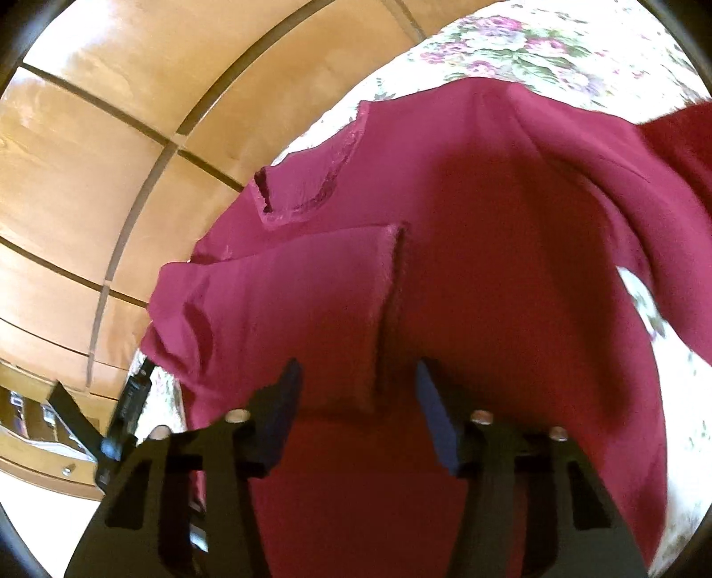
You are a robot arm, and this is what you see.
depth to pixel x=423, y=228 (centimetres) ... 14.2
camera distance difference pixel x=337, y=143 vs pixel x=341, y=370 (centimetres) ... 7.9
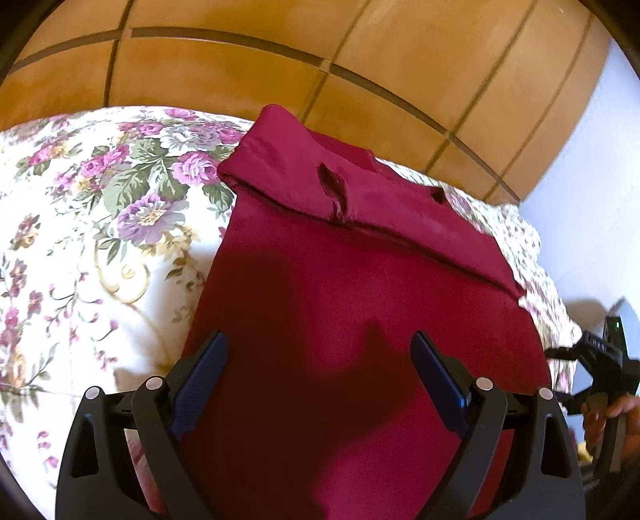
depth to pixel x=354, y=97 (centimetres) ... 39.2
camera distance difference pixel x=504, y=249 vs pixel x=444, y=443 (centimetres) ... 42.7
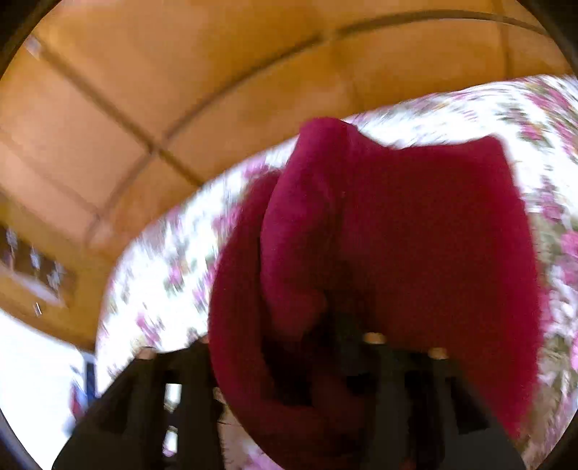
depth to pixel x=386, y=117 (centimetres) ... 25.5
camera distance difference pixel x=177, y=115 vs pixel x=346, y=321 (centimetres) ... 22.6
